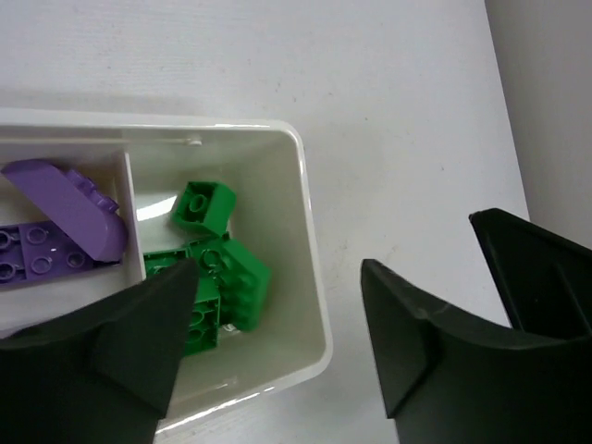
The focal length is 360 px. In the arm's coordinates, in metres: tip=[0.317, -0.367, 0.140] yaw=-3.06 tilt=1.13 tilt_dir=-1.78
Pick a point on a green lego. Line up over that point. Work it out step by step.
Green lego: pixel (206, 203)
Going straight down, the gripper lands at: (217, 272)
Offset right in the picture ≈ -0.006 m
Offset up in the picture ≈ 0.044 m
Picture right, in the arm's axes = (cos(yaw), sin(yaw)) = (cos(-3.06), sin(-3.06)) = (-0.997, -0.082)
Picture up, in the arm's axes = (-sin(yaw), cos(yaw)) = (0.082, -0.997)
Move = offset right × picture right + offset up × picture up = -0.006 × (-0.997, -0.082) + 0.044 × (0.082, -0.997) = (0.010, -0.043) m
Goal = tip + move = (0.317, -0.367) + (0.010, -0.043) = (0.327, -0.410) m
Length of the move = √(0.010² + (-0.043)²) = 0.044 m
Lined up before moving (within 0.02 m)? 0.044 ≥ 0.02, so no
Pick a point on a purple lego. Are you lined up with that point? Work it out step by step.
Purple lego: pixel (70, 199)
Going straight down, the gripper lands at: (217, 272)
Offset right in the picture ≈ -0.080 m
Offset up in the picture ≈ 0.034 m
Picture right, in the arm's axes = (cos(yaw), sin(yaw)) = (cos(-3.06), sin(-3.06)) = (-0.997, -0.082)
Picture up, in the arm's axes = (-sin(yaw), cos(yaw)) = (0.082, -0.997)
Move = offset right × picture right + offset up × picture up = -0.080 × (-0.997, -0.082) + 0.034 × (0.082, -0.997) = (0.083, -0.027) m
Goal = tip + move = (0.317, -0.367) + (0.083, -0.027) = (0.400, -0.394) m
Length of the move = √(0.083² + (-0.027)²) = 0.087 m
Lined up (within 0.02 m)? 0.087 ≥ 0.02, so no
